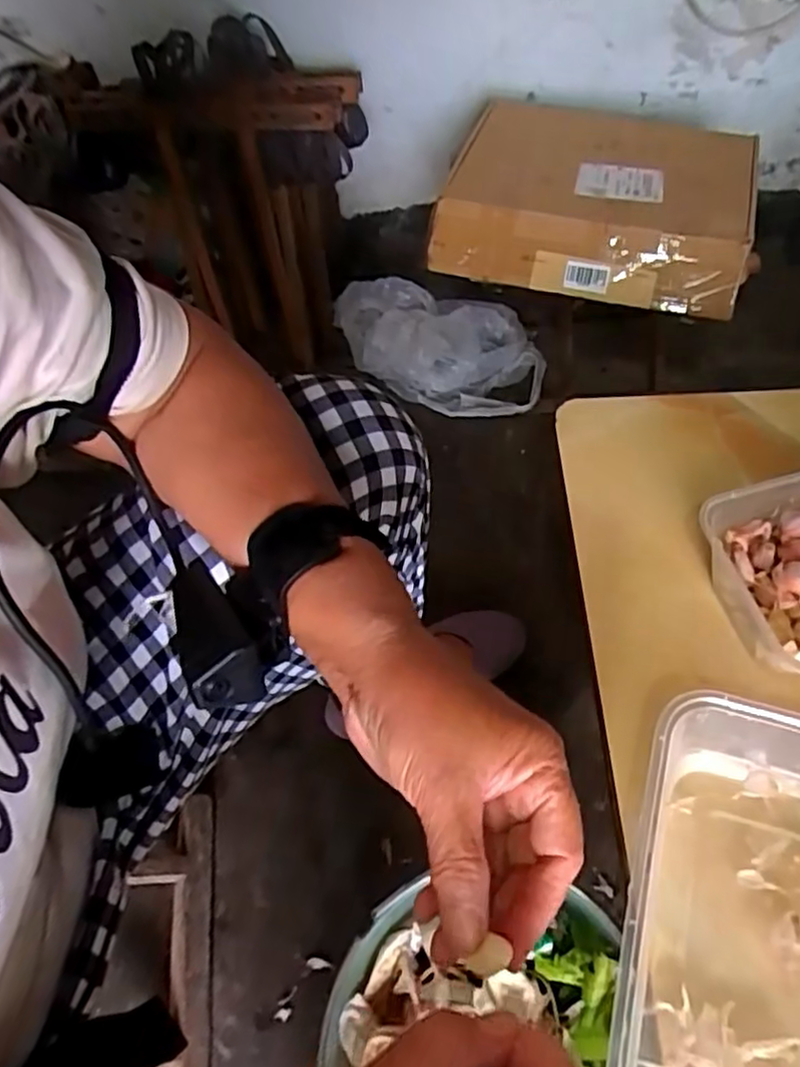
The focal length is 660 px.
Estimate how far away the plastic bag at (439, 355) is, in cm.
101.0
